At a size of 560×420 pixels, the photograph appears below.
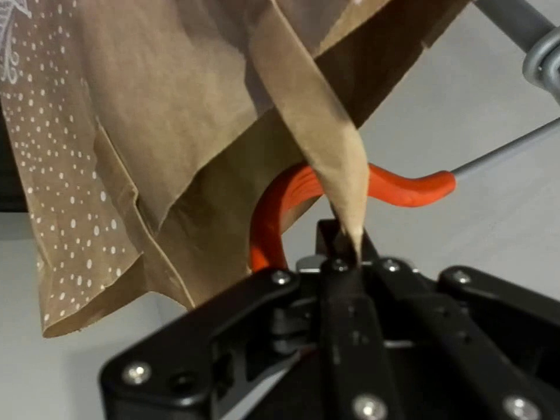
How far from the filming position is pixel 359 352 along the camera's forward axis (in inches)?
3.32

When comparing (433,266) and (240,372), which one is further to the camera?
(433,266)

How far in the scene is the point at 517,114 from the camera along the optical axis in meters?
0.526

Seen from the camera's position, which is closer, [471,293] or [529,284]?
[471,293]

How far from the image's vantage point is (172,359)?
0.291 feet

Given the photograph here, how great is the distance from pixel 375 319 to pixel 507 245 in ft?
1.737

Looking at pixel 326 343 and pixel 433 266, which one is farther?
pixel 433 266

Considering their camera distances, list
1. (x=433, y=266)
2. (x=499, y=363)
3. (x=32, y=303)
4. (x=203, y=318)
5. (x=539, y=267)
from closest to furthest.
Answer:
(x=499, y=363)
(x=203, y=318)
(x=539, y=267)
(x=433, y=266)
(x=32, y=303)

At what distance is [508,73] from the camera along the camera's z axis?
53.0cm

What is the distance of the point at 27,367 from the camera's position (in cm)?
110.2

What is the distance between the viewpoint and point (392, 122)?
66.2 centimetres

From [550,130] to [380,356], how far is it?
321 millimetres

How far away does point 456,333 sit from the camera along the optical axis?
0.092 meters

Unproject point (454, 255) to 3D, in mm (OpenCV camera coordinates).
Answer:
(244, 64, 610)

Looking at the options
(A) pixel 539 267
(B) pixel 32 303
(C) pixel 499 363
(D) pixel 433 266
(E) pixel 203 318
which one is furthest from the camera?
(B) pixel 32 303

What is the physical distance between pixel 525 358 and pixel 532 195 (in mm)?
485

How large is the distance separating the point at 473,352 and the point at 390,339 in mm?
31

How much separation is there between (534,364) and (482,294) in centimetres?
2.0

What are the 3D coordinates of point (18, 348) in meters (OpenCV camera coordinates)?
(-0.697, 0.369, 1.118)

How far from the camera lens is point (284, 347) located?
124mm

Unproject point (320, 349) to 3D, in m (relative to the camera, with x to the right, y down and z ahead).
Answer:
(0.009, 0.031, 0.095)

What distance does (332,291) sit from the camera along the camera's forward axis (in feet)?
0.364

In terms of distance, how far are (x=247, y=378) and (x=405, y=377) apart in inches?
1.68
